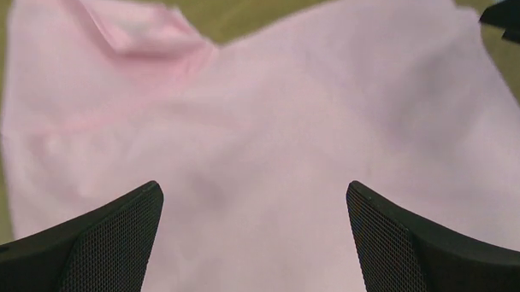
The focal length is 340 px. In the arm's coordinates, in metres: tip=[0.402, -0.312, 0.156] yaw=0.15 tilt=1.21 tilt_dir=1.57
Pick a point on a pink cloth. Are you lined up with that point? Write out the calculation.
Pink cloth: at (375, 87)
Spot straight below the gripper: (197, 217)
Offset right in the picture ≈ 0.186 m
Offset up in the picture ≈ 0.147 m
Picture right, in the arm's axes = (cos(yaw), sin(yaw)) = (cos(0.15), sin(0.15)) = (0.989, 0.149)
Picture up, in the arm's axes = (-sin(yaw), cos(yaw)) = (-0.149, 0.989)
Move = offset right × picture right + offset up × picture up = 0.186 × (0.989, 0.149) + 0.147 × (-0.149, 0.989) = (0.162, 0.173) m
New position = tip + move = (0.402, -0.312) + (0.162, 0.173) = (0.564, -0.139) m
Distance to move = √(0.162² + 0.173²) = 0.237 m
Lined up (within 0.02 m)? 0.237 ≥ 0.02, so no
